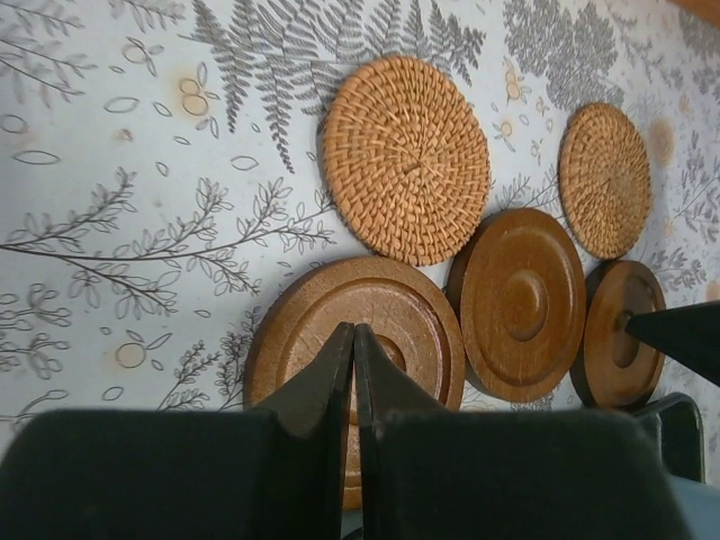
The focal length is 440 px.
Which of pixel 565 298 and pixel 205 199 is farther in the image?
pixel 565 298

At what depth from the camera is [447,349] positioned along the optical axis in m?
0.214

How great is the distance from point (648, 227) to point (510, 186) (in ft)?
0.533

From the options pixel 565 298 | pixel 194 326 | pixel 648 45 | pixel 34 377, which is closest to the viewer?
pixel 34 377

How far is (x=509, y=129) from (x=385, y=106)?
91 mm

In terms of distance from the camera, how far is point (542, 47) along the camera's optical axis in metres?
0.267

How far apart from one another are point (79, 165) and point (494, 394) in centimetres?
21.1

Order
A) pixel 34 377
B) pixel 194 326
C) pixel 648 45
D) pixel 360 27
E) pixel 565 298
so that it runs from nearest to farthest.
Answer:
pixel 34 377, pixel 194 326, pixel 360 27, pixel 565 298, pixel 648 45

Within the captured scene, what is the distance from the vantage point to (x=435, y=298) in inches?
8.18

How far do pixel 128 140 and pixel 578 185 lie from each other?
0.256 m

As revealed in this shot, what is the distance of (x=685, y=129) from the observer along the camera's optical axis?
369mm

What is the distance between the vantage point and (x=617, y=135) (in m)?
0.303

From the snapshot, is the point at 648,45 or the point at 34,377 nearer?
the point at 34,377

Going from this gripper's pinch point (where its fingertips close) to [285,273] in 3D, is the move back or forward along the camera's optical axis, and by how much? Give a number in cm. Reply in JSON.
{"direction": "forward", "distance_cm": 3.1}

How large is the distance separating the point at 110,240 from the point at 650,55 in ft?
1.304

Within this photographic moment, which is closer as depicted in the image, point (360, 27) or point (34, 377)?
point (34, 377)

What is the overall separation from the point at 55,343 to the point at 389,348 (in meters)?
0.128

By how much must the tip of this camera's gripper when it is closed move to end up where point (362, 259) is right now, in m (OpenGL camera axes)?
(0.004, 0.026, -0.038)

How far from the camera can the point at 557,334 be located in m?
0.263

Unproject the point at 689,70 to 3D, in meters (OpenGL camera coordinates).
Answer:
(0.280, 0.177, -0.371)

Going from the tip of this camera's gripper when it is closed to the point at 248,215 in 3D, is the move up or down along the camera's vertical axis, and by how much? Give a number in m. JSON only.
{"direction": "up", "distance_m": 0.042}

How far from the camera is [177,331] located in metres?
0.158

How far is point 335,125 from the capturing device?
0.183m

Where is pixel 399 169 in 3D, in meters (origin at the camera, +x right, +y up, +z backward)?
(0.017, 0.049, -0.203)

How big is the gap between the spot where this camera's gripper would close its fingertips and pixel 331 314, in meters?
0.035

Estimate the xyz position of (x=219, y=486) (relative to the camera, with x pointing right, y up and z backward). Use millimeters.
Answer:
(-10, -15, -30)

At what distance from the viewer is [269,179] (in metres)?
0.176
